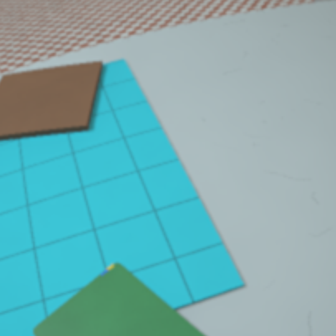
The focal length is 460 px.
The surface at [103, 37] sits 202.0 centimetres from the camera.
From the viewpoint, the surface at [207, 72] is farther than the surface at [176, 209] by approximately 10.2 centimetres.
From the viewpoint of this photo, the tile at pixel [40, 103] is 31.9 centimetres away.
